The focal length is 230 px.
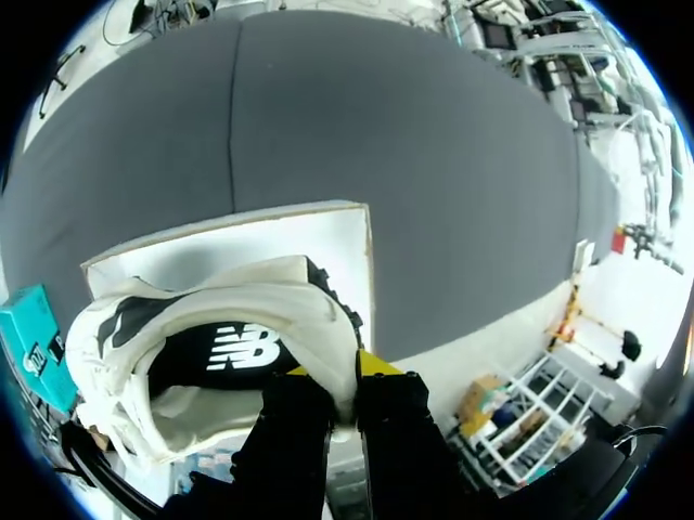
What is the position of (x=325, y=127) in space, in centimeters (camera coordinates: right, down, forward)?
(-3.1, -19.3, 27.7)

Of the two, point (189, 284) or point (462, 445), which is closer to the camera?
point (189, 284)

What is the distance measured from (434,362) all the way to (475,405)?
1.03m

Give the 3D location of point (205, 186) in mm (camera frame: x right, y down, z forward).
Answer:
(-193, -107, 254)

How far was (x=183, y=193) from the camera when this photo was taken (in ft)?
0.81

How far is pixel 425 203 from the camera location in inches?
14.07

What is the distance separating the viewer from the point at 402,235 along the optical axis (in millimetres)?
363

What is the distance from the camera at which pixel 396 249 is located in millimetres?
367

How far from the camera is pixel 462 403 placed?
2.13m

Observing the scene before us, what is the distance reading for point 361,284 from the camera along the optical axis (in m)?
0.25

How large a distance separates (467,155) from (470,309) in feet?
1.11

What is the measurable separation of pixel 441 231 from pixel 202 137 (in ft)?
1.36

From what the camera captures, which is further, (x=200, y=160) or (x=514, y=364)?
(x=514, y=364)

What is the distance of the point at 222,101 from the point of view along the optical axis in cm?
22.0

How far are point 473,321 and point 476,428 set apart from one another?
2.40 m

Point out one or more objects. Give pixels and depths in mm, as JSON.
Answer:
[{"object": "sneaker", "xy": [217, 313], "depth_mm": 88}, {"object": "white shoebox", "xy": [324, 233], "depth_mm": 222}]

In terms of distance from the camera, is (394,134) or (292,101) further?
(394,134)

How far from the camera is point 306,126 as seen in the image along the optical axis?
0.883 feet
